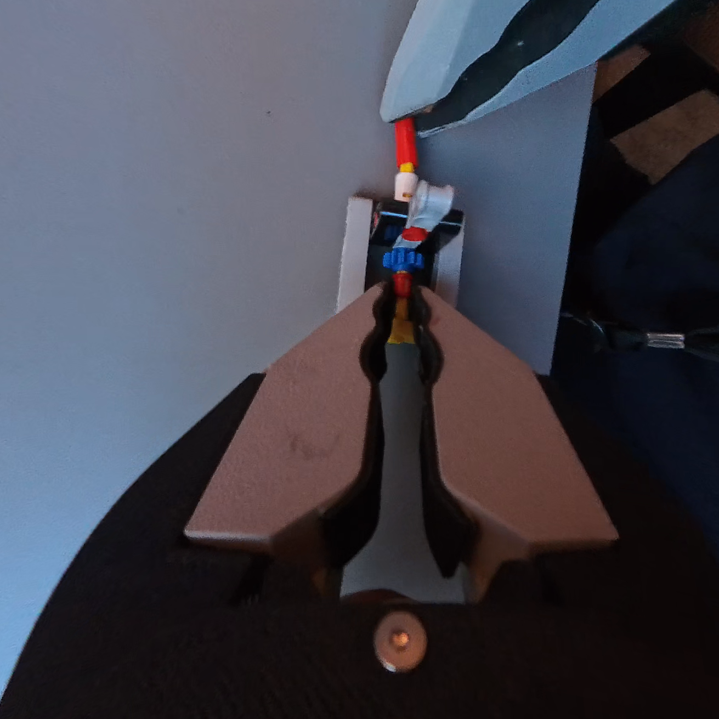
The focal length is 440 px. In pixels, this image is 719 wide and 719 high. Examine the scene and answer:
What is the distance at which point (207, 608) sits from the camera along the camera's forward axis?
61mm

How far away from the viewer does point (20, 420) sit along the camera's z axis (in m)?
0.124

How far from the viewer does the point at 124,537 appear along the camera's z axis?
0.070m

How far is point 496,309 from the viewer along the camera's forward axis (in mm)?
174

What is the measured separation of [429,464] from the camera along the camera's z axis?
0.077 metres

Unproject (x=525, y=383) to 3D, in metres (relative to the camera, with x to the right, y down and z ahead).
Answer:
(0.036, 0.005, 0.090)

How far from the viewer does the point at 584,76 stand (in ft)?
0.611

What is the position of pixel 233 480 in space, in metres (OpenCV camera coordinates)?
(-0.020, 0.019, 0.077)

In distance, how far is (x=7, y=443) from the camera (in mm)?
123

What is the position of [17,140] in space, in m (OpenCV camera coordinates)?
(-0.086, -0.057, 0.120)

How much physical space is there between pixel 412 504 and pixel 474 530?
0.325 feet

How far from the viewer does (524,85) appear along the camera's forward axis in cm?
12.9

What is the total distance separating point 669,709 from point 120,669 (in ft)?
0.189

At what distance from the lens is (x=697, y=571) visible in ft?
0.188

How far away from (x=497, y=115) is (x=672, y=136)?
1.450 metres

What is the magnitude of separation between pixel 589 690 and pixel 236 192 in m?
0.141
